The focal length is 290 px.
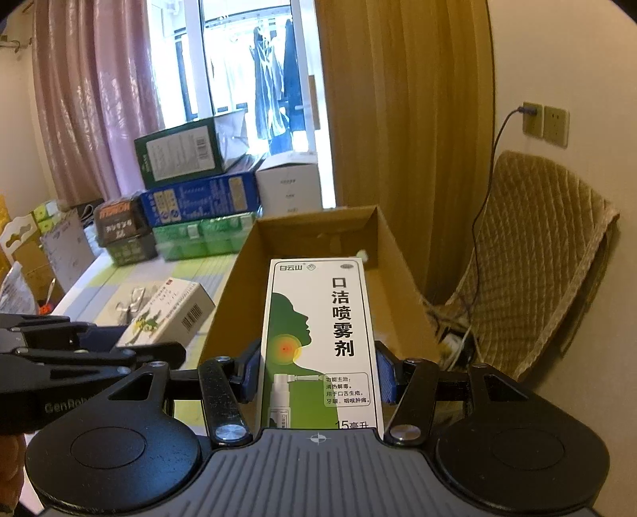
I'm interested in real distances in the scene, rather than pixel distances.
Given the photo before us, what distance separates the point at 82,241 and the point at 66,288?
32.1cm

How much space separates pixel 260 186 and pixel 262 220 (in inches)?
5.54

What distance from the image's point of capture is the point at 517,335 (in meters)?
0.61

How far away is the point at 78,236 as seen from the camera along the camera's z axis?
120.1 cm

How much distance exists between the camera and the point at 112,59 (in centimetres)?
103.0

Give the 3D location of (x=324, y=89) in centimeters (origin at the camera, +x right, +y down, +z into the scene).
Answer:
(1.7, -46.5, 64.1)

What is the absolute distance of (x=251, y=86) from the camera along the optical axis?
1.77m

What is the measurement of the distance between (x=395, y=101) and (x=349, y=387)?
2.506ft

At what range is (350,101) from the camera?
2.164 feet

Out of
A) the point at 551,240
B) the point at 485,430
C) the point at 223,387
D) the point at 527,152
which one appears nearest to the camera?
the point at 485,430

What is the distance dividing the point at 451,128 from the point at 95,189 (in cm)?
197.8

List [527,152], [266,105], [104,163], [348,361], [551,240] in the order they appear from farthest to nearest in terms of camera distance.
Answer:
1. [266,105]
2. [104,163]
3. [527,152]
4. [551,240]
5. [348,361]

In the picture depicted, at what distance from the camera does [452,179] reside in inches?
31.16

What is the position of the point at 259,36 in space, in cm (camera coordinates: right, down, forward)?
(-41.4, -170.2, 158.3)

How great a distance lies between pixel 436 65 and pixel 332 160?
40.3cm

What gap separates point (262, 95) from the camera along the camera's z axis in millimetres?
1751

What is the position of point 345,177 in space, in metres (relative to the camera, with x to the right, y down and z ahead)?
(0.075, -0.266, 0.776)

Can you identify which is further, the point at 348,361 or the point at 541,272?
the point at 541,272

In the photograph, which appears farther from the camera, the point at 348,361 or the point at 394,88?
the point at 394,88

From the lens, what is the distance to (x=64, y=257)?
3.470ft

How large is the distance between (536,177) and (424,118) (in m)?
0.34

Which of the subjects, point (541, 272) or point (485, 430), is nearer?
point (485, 430)
